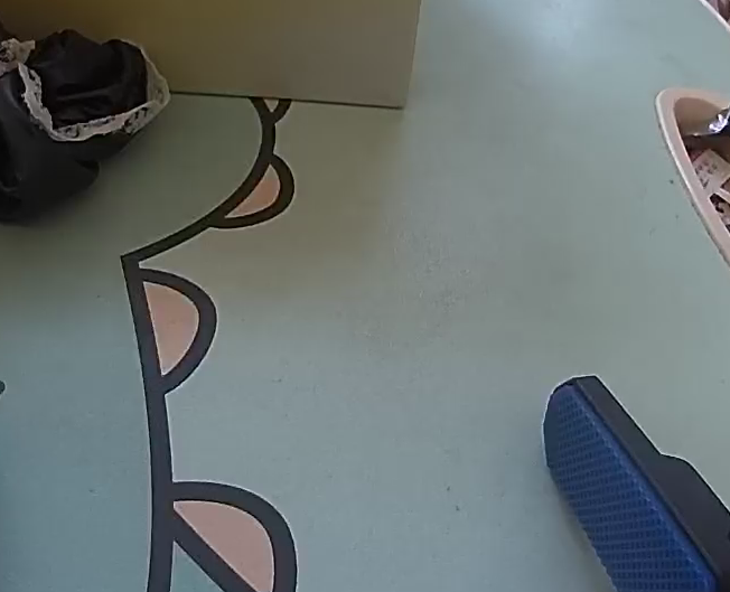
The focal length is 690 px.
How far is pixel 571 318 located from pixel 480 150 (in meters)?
0.059

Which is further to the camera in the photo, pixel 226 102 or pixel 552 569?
pixel 226 102

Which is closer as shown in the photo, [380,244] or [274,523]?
[274,523]

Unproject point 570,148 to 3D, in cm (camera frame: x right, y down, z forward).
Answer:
(6.0, -4.0, 19.1)

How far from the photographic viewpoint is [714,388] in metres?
0.141

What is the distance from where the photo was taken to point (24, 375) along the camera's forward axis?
4.92 inches

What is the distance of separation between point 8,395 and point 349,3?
12.5 centimetres

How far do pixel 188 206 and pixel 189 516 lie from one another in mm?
78

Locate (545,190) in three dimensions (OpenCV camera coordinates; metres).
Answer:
(0.048, -0.026, 0.178)

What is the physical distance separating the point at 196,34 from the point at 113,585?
139 mm

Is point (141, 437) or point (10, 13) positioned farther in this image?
point (10, 13)

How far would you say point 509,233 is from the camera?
0.545 ft

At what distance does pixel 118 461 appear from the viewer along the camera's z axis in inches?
4.59

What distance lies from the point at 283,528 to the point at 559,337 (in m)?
0.071

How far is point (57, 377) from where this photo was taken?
4.94 inches

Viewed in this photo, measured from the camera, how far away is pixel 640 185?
184 mm

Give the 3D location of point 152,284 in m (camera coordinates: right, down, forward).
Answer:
(-0.045, -0.002, 0.144)

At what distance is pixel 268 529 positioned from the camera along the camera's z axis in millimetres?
112

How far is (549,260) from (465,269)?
0.071 feet

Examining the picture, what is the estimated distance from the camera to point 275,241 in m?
0.156

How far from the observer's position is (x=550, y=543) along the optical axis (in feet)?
0.379
